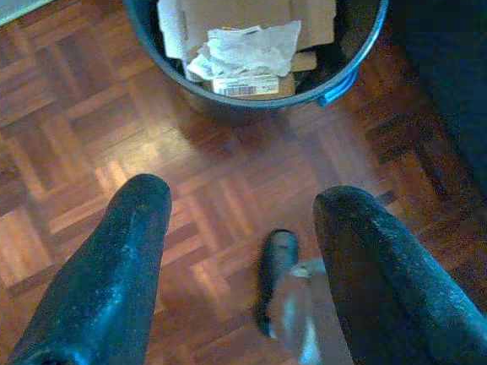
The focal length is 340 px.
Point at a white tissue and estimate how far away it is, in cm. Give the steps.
Pixel: (251, 51)
Opposite edges: (198, 52), (295, 48)
Apparent size = √((295 - 198)² + (52 - 48)²) = 97 px
Actual size ≈ 13.9 cm
Distance from the camera = focal length · actual size / apparent size = 340 · 13.9 / 97 = 48.7 cm
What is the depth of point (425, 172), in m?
0.649
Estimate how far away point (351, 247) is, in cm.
8.0
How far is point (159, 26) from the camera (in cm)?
45.2
